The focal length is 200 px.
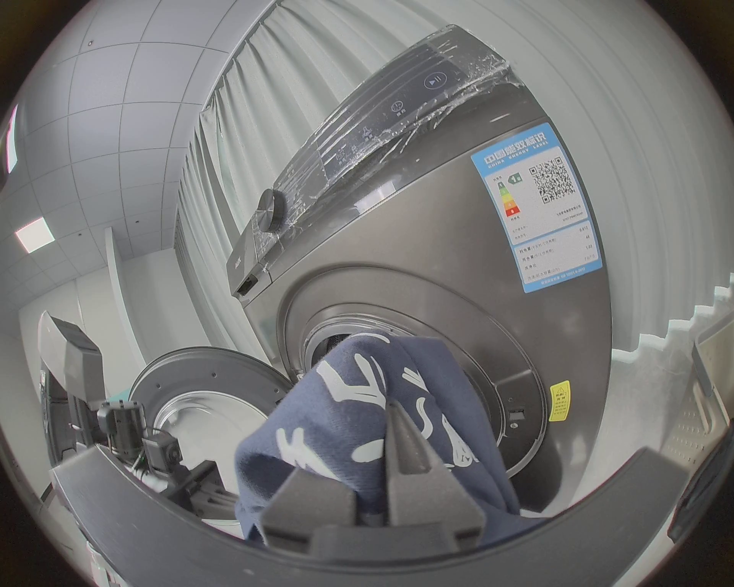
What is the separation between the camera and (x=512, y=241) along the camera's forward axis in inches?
4.80

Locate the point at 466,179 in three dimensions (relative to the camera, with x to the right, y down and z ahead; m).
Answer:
(0.073, -0.083, 0.124)

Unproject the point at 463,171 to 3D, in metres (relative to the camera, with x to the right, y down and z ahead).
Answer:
(0.070, -0.090, 0.123)

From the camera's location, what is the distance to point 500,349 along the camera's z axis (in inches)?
6.10

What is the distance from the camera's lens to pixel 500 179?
0.11m

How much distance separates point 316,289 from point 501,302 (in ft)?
0.71

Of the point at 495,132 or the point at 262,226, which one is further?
the point at 262,226

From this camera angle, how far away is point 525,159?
0.10 metres

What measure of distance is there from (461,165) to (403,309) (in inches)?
5.53

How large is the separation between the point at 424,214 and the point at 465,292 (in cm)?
7.3

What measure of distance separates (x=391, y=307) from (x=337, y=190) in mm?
131

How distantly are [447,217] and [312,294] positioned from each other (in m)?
0.20

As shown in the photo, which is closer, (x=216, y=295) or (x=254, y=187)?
(x=254, y=187)

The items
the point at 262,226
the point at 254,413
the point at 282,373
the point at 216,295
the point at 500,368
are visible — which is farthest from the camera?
the point at 216,295

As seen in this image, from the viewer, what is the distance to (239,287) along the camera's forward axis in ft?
1.24

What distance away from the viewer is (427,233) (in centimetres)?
15.5

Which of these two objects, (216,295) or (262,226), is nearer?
(262,226)

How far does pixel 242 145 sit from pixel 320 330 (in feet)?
4.96

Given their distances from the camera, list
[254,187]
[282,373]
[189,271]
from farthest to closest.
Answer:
[189,271], [254,187], [282,373]

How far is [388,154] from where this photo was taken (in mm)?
143

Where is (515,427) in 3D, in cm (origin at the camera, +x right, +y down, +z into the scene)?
(16.9, 15.3, 16.5)

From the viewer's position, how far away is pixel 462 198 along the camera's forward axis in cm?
13.1

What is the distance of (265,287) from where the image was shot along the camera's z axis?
32.4cm
